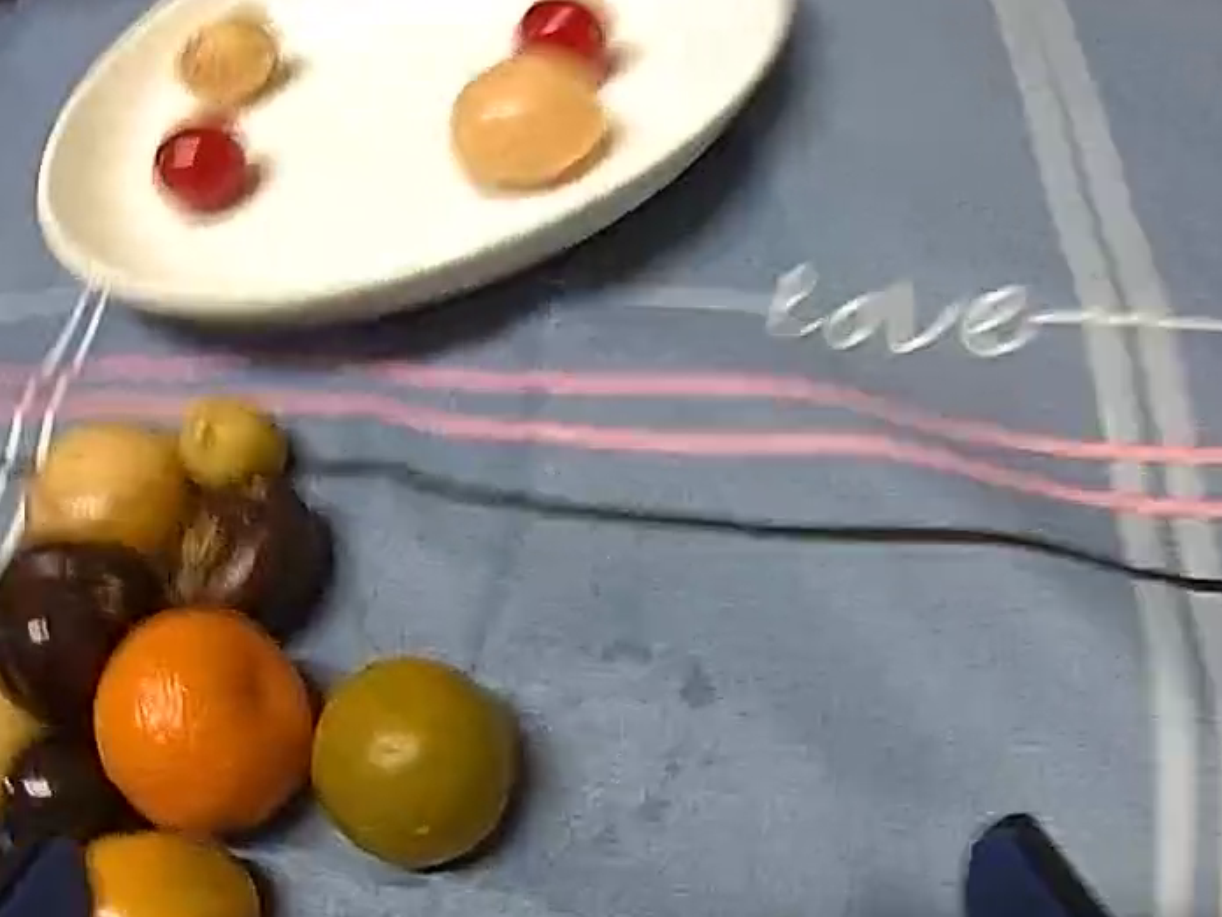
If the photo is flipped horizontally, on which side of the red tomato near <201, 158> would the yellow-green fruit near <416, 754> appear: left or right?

left

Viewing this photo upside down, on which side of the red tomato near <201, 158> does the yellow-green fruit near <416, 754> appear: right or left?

left

